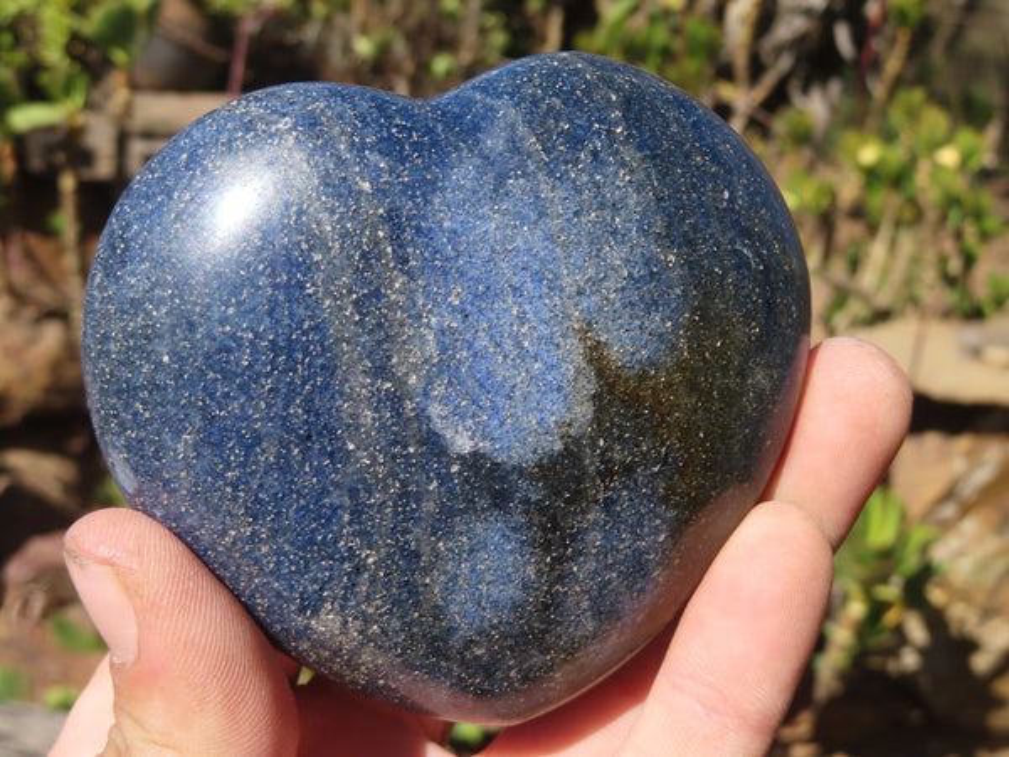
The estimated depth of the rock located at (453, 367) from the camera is 200 millimeters.
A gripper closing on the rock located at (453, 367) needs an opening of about 93 millimeters.
